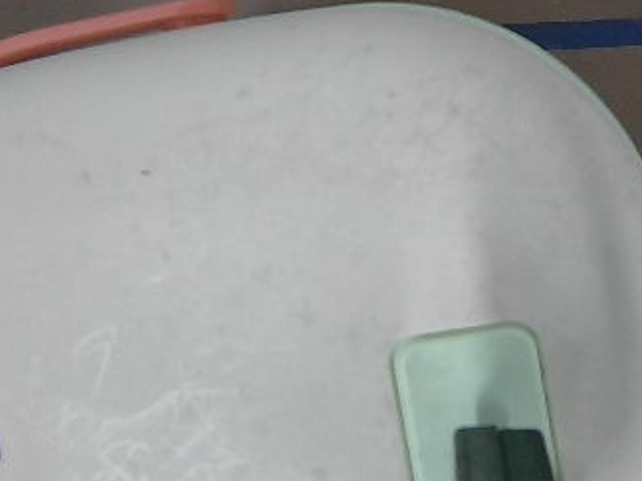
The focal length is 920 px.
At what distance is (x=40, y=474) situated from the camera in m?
0.18

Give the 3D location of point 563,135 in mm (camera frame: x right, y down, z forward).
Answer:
(42, -18, 154)

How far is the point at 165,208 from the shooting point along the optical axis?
0.17 metres

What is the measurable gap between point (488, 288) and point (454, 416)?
0.93 inches

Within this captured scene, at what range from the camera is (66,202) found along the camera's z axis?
171 millimetres

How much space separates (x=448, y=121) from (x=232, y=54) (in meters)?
0.04

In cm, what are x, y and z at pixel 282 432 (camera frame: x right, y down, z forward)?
(-0.6, 3.4, 16.8)

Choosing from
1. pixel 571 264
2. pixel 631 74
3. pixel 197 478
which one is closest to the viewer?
pixel 571 264

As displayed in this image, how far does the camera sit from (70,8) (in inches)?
14.23

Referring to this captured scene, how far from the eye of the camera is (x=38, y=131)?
0.17m

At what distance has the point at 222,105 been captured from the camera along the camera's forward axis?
16.2cm

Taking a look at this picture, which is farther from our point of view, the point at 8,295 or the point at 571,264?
the point at 8,295

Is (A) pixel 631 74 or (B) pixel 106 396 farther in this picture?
(A) pixel 631 74

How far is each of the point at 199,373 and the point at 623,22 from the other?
21.5cm

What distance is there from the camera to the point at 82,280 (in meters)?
0.17

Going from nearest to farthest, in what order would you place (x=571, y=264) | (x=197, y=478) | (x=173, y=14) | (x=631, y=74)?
(x=571, y=264)
(x=197, y=478)
(x=173, y=14)
(x=631, y=74)

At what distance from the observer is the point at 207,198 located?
16.4 centimetres

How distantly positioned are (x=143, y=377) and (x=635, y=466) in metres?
0.09

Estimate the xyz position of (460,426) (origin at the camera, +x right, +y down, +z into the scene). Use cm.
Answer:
(2.4, 3.2, 16.1)

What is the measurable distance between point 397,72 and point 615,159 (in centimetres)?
4.2

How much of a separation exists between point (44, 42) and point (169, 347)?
7.8 cm

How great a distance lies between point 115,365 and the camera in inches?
6.81

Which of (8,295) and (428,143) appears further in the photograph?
(8,295)
